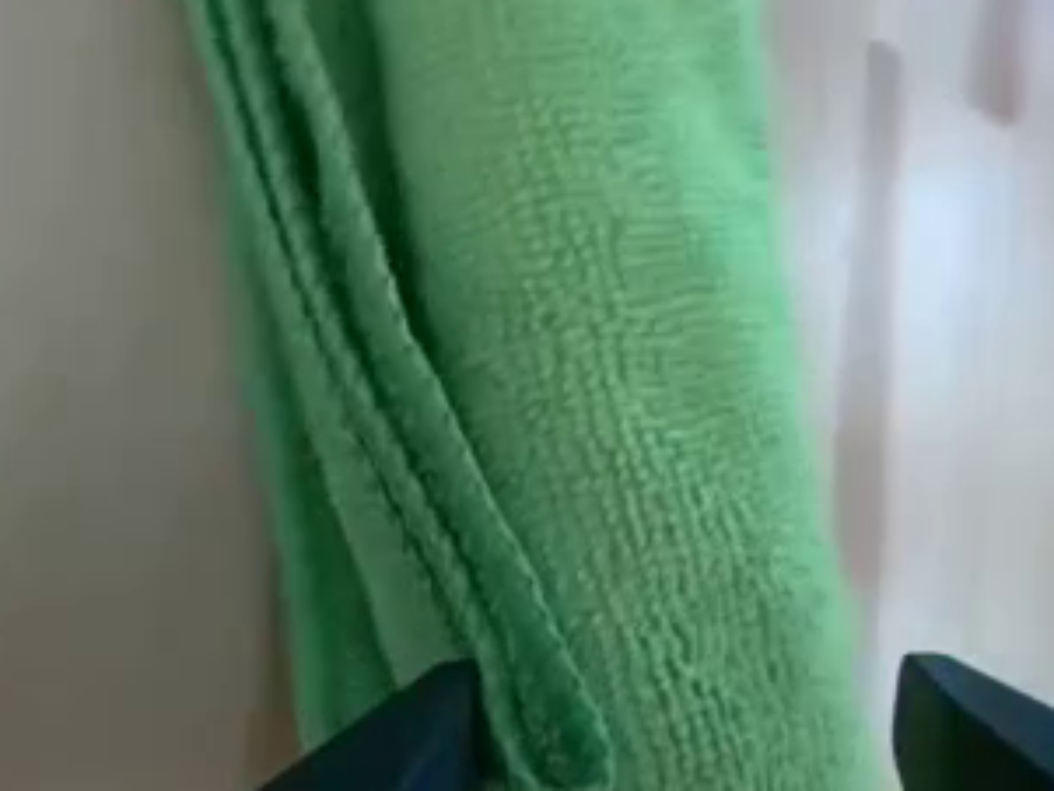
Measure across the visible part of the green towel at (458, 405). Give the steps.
True span ~ 5.9 cm
Endpoints: (265, 429), (793, 364)
Span in pixels = sqrt((793 - 265)**2 + (429 - 364)**2) = 532 px
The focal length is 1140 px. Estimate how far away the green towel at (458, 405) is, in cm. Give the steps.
Distance from the camera = focal length * true span / span in pixels = 1140 * 5.9 / 532 = 12.6 cm
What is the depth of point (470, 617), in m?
0.11
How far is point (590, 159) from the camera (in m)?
0.12
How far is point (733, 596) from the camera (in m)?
0.12
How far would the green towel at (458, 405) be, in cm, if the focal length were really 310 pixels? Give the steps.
Distance from the camera = focal length * true span / span in pixels = 310 * 5.9 / 532 = 3.4 cm
